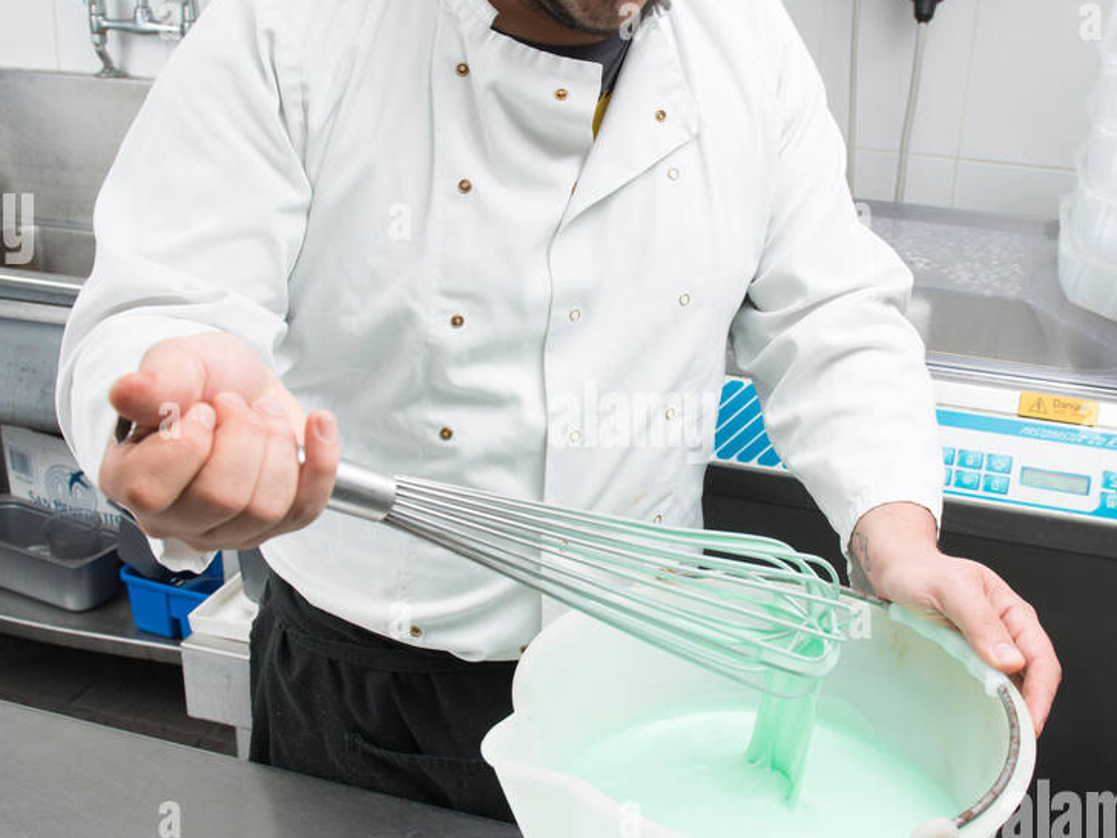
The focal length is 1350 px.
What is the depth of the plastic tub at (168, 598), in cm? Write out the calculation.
Endpoints: (122, 579), (223, 579)
True size: about 20.0 cm
Apparent size = 223 - 122 = 101 px
Distance from the camera = focal length * true size / apparent size = 1350 * 20.0 / 101 = 267.3 cm
